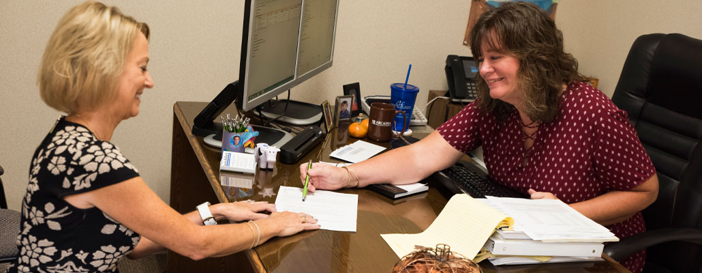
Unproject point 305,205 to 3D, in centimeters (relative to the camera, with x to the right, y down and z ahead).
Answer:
(-11, 17, 136)

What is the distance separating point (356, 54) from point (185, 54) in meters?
0.77

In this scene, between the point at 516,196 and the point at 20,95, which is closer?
the point at 516,196

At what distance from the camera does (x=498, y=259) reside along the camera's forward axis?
1150mm

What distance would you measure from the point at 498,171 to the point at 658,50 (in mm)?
596

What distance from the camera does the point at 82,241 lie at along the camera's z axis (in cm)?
105

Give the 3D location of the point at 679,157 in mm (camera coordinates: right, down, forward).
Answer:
(965, 61, 1650)

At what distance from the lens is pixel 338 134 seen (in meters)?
2.02

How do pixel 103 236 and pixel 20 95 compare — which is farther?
pixel 20 95

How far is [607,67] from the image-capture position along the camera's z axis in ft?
9.09

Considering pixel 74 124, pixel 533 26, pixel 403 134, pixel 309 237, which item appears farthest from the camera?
pixel 403 134

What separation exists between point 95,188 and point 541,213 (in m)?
0.90

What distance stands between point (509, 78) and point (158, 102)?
5.16 feet

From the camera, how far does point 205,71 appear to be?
2.46m

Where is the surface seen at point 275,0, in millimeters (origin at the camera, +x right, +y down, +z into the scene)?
(-230, -412, 1700)

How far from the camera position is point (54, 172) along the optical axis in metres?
0.99

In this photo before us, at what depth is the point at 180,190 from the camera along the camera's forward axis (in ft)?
7.34

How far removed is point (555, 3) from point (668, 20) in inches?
21.0

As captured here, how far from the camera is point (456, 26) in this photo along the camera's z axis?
2734 millimetres

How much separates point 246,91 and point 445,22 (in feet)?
4.51

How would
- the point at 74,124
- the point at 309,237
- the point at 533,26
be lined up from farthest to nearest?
1. the point at 533,26
2. the point at 309,237
3. the point at 74,124

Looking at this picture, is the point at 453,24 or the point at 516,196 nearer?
the point at 516,196

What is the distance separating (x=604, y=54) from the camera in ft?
9.14
